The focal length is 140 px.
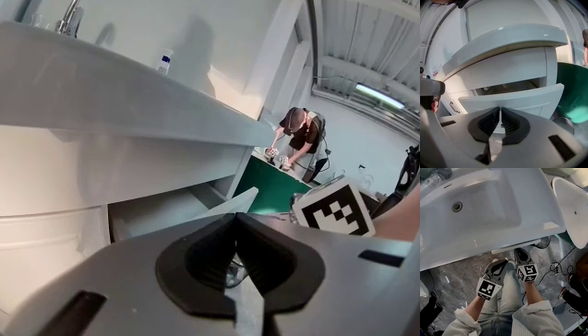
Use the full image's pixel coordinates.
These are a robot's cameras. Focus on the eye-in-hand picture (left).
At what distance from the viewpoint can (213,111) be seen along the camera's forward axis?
145mm

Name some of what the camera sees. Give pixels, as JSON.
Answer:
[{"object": "person", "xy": [299, 134]}, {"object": "drawer", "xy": [176, 210]}]

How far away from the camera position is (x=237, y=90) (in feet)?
3.479

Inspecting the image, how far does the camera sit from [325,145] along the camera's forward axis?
2723mm

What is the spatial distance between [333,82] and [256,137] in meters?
3.879

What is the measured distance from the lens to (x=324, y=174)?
111.73 inches

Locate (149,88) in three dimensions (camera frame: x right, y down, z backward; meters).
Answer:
(-0.046, -0.056, -0.089)

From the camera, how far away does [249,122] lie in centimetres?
21.3

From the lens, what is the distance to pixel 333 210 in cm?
8.7

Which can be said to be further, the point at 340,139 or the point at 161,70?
the point at 340,139

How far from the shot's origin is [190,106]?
0.122 m

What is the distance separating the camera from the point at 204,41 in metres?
0.628

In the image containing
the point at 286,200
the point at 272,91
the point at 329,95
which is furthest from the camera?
the point at 329,95

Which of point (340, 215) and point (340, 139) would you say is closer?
point (340, 215)

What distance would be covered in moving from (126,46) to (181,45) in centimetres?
28.4

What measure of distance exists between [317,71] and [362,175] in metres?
2.839

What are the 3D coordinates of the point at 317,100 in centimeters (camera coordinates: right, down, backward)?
(275.2, -172.5, -265.3)

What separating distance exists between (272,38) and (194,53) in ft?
2.961
